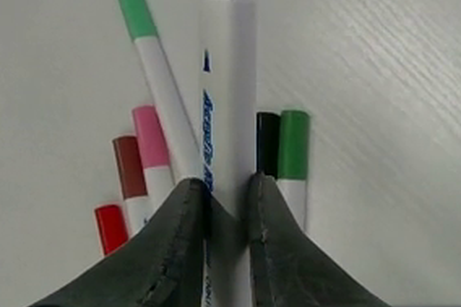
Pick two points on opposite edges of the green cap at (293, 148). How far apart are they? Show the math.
Real size ≈ 2.9 cm
Endpoints: (292, 177), (295, 111)
Size in the image = √((295 - 292)² + (177 - 111)²) = 66 px
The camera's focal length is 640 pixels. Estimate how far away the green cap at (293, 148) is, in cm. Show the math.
Distance = focal length · real size / size in the image = 640 · 2.9 / 66 = 28.1 cm
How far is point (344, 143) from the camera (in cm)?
27.3
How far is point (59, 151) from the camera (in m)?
0.33
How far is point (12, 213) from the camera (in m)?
0.33
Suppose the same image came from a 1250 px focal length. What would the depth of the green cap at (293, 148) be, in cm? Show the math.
Distance = focal length · real size / size in the image = 1250 · 2.9 / 66 = 54.9 cm
